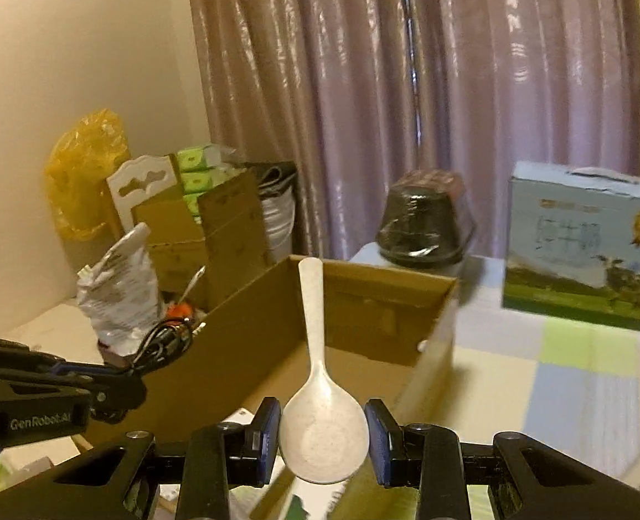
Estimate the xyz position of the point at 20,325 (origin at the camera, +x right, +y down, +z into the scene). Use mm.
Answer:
(-1159, 217, 1285)

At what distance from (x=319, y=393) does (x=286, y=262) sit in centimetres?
36.9

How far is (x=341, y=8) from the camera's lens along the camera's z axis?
138.3 cm

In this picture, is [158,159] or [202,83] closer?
[158,159]

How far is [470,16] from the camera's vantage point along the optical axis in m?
1.203

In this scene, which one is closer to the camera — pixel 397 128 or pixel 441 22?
pixel 441 22

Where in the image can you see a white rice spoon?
(318,370)

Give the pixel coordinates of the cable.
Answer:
[163,339]

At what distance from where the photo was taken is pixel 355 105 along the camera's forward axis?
5.066 ft

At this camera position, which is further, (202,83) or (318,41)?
(202,83)

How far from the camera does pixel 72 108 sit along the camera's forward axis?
1.369 meters

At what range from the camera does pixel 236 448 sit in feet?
0.310

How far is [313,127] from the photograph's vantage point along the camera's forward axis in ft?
5.325

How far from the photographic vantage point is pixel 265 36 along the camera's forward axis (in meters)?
1.582

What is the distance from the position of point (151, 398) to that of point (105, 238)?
4.196 feet

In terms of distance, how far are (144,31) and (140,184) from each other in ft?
2.724

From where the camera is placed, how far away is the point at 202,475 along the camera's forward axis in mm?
69

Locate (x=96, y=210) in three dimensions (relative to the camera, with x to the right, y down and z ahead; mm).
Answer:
(-798, -196, 1330)

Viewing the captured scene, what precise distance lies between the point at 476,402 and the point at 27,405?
1.402 ft
